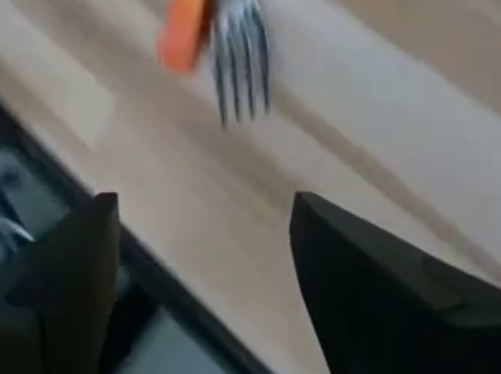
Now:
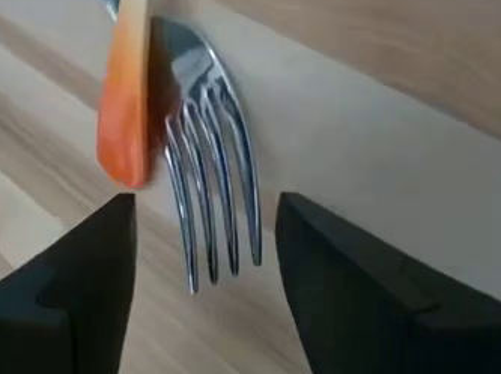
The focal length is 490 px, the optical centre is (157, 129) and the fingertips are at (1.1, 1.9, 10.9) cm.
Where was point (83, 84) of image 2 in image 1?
out of view
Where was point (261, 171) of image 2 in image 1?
[273, 67]
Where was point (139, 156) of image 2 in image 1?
[190, 51]
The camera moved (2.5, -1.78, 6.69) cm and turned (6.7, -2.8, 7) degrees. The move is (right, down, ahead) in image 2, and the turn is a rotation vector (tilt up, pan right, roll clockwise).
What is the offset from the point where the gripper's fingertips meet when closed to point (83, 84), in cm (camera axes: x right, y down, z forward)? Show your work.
In image 1: out of view, so can't triangulate
Depth by eye ≈ 14.5 cm
Right of the camera = (x − centre x) × depth / focal length = (83 − 157) × 14.5 / 490 = -2.2 cm
Down from the camera = (y − centre y) × depth / focal length = (84 − 129) × 14.5 / 490 = -1.3 cm
Offset = (right, down, depth) − fingertips = (-2.2, -1.3, 14.5) − (1.1, 1.9, 10.9) = (-3.3, -3.2, 3.6) cm
Is that point where the fingertips would close? no
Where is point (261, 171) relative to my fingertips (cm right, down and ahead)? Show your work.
In image 1: (273, 67)
Lens distortion: small
With the camera's turn undone = (273, 67) rotated by (-6.7, 2.8, -7) degrees = (292, 109)
Disparity in y = 109 − 171 = -62 px
Pixels from centre = 109 − 129 = -20 px
Depth = (focal length × move down − pixels from centre × move ahead) / disparity = (490 × (-1.78) − (-20) × 6.69) / (-62) = (-872.2 − (-133.8)) / (-62) = -738.4 / (-62) = 11.9 cm
Right of the camera = (x − centre x) × depth / focal length = (261 − 157) × 11.9 / 490 = 2.5 cm
Down from the camera = (y − centre y) × depth / focal length = (171 − 129) × 11.9 / 490 = 1.0 cm
Offset = (right, down, depth) − fingertips = (2.5, 1.0, 11.9) − (1.1, 1.9, 10.9) = (1.4, -0.9, 1.0) cm
Is that point where the fingertips would close? maybe
